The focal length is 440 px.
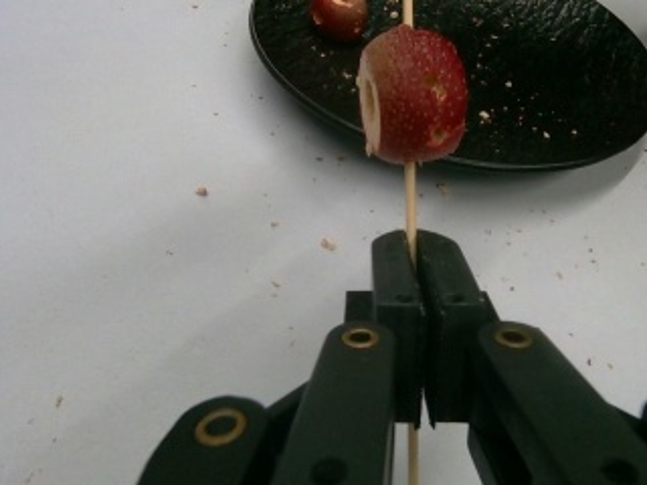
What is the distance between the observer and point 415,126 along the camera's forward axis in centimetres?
7.9

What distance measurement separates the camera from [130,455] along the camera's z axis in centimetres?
12.2

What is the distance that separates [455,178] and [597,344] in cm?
8.6

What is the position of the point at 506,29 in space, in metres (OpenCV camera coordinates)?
(0.108, -0.126, 0.248)

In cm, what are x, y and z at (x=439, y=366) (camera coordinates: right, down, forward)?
(2.0, 2.2, 7.5)

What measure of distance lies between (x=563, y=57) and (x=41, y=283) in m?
0.264

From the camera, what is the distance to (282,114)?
0.207 metres

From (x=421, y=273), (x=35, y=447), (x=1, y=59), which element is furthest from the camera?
(x=1, y=59)

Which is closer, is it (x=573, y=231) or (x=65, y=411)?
(x=65, y=411)

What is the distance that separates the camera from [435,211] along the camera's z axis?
17.6 centimetres

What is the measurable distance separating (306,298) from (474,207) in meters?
0.081

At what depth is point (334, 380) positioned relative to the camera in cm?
6.2

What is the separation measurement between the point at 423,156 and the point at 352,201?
9.3cm

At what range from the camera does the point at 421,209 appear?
176 millimetres

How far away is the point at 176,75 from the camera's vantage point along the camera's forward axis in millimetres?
221

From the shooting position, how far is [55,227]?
166 mm

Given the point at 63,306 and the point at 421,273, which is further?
the point at 63,306
